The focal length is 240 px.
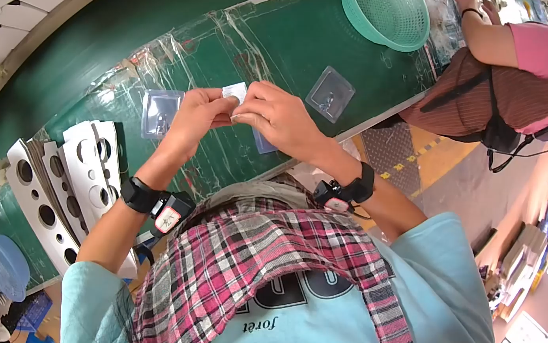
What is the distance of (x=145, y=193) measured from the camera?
0.26 meters

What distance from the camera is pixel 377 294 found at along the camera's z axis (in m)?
0.17

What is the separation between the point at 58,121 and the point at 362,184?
2.234ft

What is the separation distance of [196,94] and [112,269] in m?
0.27

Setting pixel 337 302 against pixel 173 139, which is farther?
pixel 173 139

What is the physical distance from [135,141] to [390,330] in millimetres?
578

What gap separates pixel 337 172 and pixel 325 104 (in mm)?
298

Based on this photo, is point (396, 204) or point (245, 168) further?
point (245, 168)

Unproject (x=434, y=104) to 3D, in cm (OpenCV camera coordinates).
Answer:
(51.1, -21.0, 62.3)

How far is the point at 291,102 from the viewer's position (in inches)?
11.74

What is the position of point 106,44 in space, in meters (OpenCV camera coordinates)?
(-0.385, -0.307, 0.416)

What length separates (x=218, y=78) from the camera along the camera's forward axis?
19.89 inches

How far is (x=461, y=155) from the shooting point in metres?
1.64

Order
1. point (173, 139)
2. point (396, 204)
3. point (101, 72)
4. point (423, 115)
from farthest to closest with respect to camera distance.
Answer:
point (423, 115), point (101, 72), point (396, 204), point (173, 139)

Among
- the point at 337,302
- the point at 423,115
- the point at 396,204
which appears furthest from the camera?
the point at 423,115

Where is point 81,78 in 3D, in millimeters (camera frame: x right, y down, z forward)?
(-452, -230, 414)

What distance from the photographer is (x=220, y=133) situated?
1.767 feet

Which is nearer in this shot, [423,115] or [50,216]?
[50,216]

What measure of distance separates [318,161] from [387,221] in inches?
5.75

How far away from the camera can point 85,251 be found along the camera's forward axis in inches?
9.26

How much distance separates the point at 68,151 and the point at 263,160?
0.48 m

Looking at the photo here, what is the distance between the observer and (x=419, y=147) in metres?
1.54

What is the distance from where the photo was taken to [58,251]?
353 millimetres
